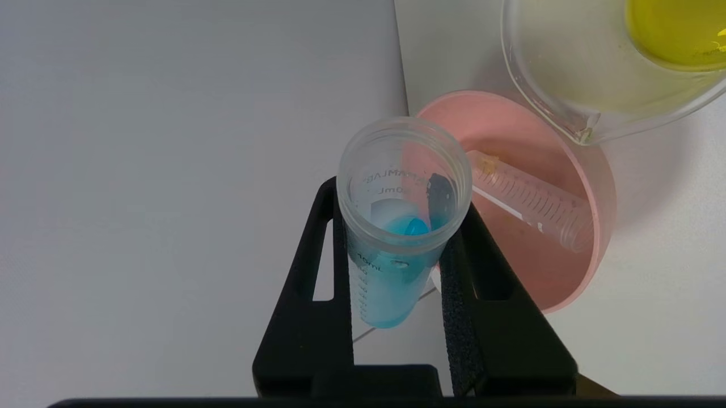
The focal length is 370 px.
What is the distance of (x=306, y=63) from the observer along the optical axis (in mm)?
292

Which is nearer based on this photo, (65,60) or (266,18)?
(65,60)

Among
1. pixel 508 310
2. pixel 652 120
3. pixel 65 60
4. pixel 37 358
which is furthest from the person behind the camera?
pixel 37 358

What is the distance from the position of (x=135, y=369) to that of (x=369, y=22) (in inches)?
13.10

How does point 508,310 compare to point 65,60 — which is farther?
point 65,60

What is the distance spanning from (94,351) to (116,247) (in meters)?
0.075

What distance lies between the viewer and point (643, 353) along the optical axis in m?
0.262

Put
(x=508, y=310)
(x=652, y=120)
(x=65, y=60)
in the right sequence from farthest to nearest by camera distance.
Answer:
(x=65, y=60) → (x=652, y=120) → (x=508, y=310)

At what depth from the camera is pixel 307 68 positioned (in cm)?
29.3

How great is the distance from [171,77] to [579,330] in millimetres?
365

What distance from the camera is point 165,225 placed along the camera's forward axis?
0.259 m

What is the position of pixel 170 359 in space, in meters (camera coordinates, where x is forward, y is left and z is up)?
(0.280, 0.146, -0.122)

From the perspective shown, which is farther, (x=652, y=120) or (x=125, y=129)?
(x=125, y=129)

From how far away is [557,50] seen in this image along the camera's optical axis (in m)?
0.232

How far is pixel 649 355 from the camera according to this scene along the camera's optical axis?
0.259 meters

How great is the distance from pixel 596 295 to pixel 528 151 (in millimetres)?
122

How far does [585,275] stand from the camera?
0.623 feet

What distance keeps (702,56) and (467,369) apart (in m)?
0.206

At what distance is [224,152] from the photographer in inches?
10.66

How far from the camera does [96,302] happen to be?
0.244m

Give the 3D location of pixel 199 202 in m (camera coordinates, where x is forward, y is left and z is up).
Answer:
(0.268, 0.118, -0.001)

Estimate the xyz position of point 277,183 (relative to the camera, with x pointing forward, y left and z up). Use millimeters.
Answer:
(300, 67, 14)

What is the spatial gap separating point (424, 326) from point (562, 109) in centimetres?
35.8
